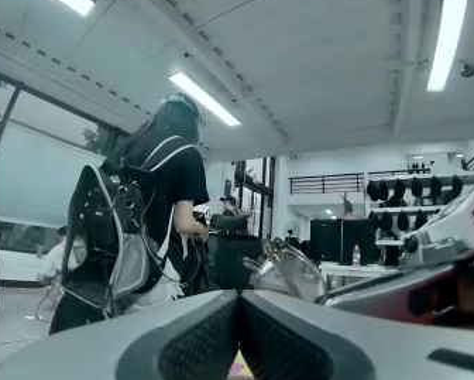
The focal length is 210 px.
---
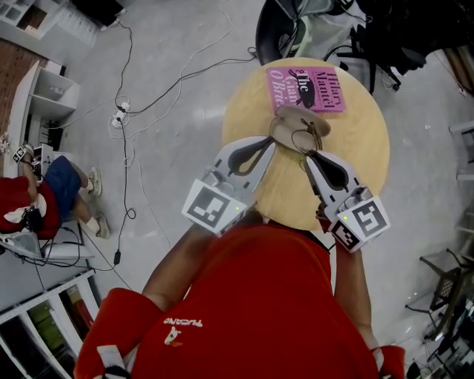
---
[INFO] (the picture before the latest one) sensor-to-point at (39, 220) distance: 2.34 m.
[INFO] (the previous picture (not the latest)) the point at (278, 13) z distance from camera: 1.55 m.
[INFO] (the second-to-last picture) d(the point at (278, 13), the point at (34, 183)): 3.62 m.
